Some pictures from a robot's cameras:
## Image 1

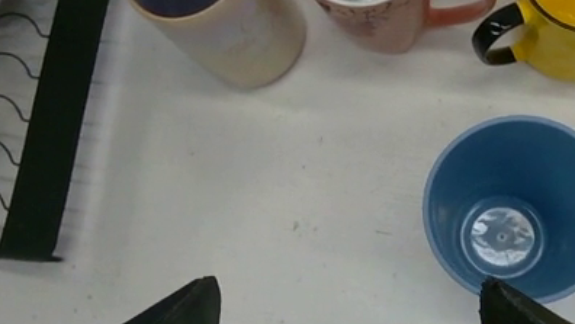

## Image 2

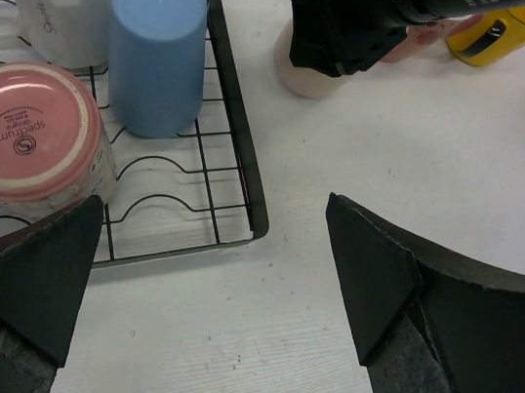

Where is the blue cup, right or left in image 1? right
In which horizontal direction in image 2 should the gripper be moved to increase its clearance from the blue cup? right
